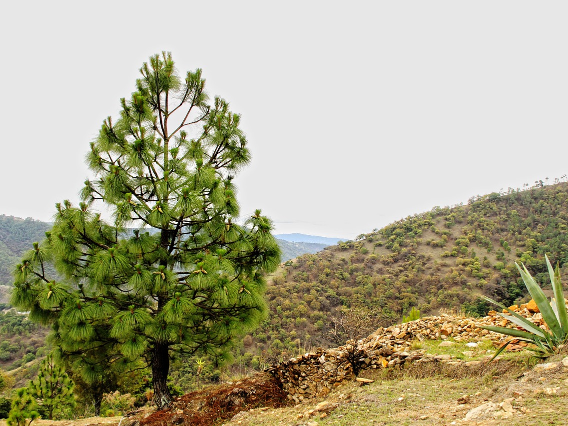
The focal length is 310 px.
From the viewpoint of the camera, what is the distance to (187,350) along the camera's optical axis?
17.9 ft

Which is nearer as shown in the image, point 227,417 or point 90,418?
point 227,417

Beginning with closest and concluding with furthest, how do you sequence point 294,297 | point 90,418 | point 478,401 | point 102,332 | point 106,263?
point 478,401, point 106,263, point 102,332, point 90,418, point 294,297

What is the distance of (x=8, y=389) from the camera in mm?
14857

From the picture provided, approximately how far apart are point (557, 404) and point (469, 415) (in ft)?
1.80

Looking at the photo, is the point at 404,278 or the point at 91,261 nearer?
the point at 91,261

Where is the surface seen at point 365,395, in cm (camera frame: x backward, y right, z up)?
(-317, 86, -191)

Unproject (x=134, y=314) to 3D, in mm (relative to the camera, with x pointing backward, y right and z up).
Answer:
(-4175, -2000, -1360)

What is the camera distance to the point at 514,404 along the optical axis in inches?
82.1

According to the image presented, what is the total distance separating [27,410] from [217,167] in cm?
466

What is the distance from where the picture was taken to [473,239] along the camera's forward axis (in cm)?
3456

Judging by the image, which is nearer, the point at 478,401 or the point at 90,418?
the point at 478,401

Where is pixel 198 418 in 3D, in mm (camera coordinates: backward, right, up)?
(-4091, -1132, -2726)

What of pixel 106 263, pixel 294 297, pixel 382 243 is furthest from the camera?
pixel 382 243

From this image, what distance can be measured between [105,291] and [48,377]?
15.1ft

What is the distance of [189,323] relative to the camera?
5.05 meters

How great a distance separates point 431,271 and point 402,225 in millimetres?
11750

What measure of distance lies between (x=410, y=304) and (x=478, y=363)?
2389cm

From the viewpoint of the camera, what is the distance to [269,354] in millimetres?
18578

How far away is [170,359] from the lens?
5900mm

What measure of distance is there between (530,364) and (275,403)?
3.13 meters

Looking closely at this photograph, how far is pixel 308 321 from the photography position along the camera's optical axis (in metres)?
23.5

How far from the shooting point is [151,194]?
4.92 metres
